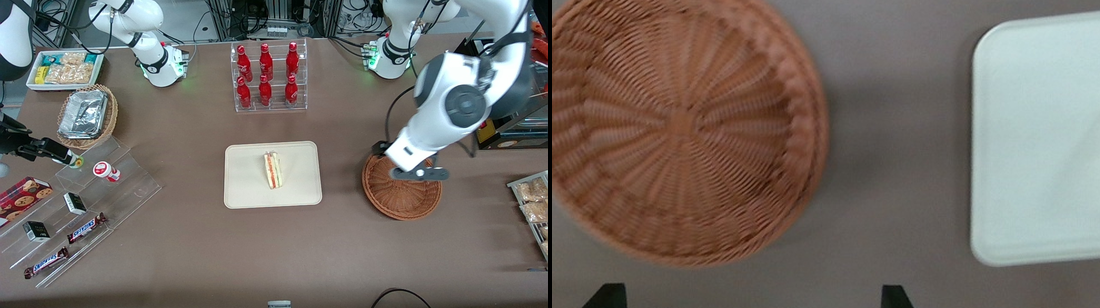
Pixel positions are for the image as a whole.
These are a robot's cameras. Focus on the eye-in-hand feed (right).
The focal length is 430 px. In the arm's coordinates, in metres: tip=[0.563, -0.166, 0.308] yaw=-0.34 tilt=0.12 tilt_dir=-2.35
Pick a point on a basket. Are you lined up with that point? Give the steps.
Basket: at (675, 116)
Spot straight below the gripper: (789, 128)
Error right in the image ≈ -0.119 m
Error up in the image ≈ 0.012 m
Image right, in the arm's axes = (cos(yaw), sin(yaw)) = (cos(-0.34), sin(-0.34)) = (0.943, -0.333)
Image up, in the arm's axes = (-sin(yaw), cos(yaw)) = (0.333, 0.943)
Move = error right × image right + error up × image up = -0.119 × (0.943, -0.333) + 0.012 × (0.333, 0.943) = (-0.108, 0.051) m
New position = tip + move = (0.563, -0.166) + (-0.108, 0.051) = (0.455, -0.115) m
Length of the move = √((-0.108)² + 0.051²) = 0.119 m
Lined up (within 0.02 m)? 0.119 ≥ 0.02, so no
